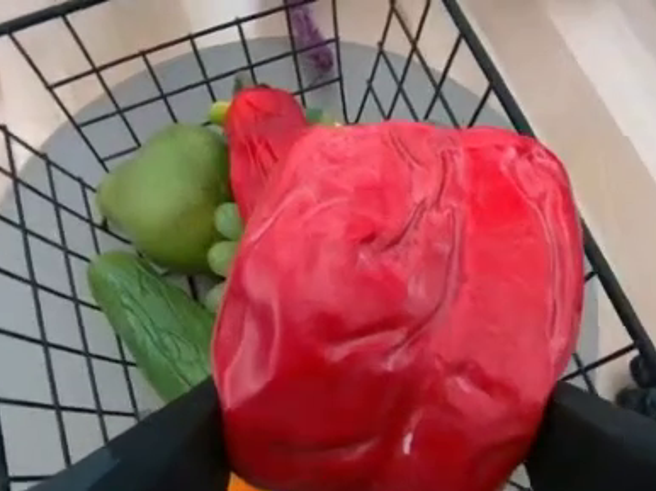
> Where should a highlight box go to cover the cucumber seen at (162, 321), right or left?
Left.
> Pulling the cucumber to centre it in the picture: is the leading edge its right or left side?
Right.
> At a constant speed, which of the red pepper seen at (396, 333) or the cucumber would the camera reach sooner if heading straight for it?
The red pepper.
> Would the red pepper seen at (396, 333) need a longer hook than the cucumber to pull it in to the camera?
No.
